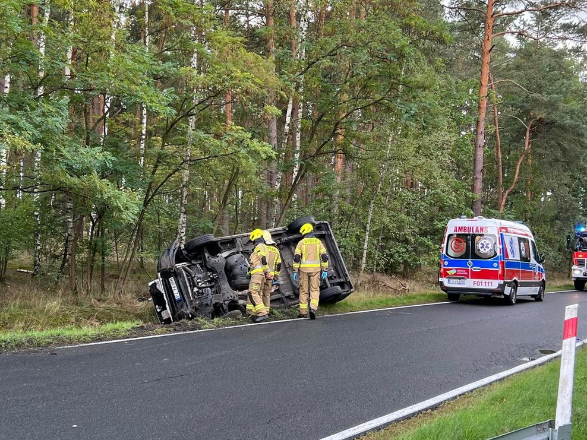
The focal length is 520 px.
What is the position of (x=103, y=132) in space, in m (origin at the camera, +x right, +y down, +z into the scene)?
(-4.69, -2.16, 12.52)

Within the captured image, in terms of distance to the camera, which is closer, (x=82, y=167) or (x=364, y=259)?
(x=82, y=167)

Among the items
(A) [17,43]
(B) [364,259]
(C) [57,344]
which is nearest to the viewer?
(C) [57,344]

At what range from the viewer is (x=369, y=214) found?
16770mm

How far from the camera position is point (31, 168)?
977 centimetres

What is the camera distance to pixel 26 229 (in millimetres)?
11774

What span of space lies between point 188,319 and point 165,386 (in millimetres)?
4311

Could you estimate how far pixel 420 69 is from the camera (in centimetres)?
1397

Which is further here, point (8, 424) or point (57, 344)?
point (57, 344)

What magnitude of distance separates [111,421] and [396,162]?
43.3ft

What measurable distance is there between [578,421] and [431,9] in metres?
20.6

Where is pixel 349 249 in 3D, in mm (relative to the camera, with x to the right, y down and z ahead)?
(1884, 970, 17526)

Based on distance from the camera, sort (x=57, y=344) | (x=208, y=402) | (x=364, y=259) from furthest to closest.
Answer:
(x=364, y=259), (x=57, y=344), (x=208, y=402)

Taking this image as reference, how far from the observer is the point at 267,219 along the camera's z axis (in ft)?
59.9

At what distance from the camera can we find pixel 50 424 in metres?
4.17

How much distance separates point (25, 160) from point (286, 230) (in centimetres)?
557

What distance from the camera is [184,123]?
1333cm

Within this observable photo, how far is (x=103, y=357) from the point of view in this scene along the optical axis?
6487mm

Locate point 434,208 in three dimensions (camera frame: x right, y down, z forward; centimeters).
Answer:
(588, -51, 2175)

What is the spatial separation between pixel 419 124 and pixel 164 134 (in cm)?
728

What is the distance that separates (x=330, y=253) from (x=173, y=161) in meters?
4.40

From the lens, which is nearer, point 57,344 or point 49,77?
point 57,344

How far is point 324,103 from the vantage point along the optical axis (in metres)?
15.3
